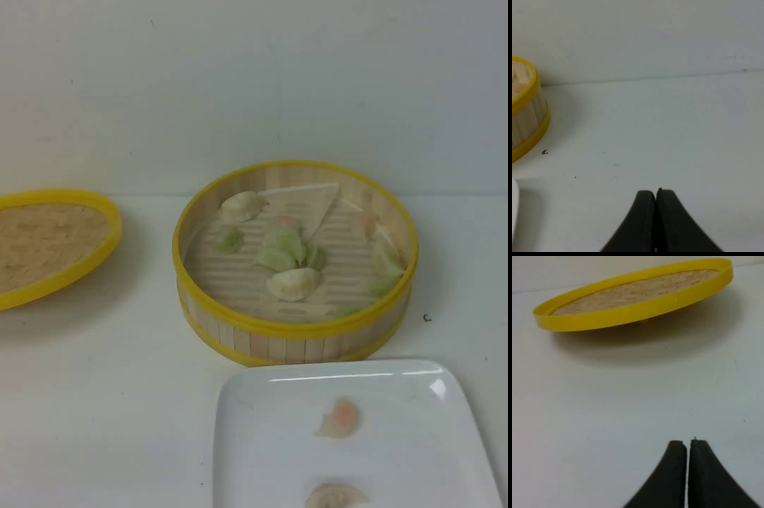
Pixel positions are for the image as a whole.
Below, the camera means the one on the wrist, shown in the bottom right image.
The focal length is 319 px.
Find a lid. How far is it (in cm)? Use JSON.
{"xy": [633, 297], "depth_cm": 45.6}
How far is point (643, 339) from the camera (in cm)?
40.6
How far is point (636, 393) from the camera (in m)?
0.33
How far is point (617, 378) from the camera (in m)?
0.35
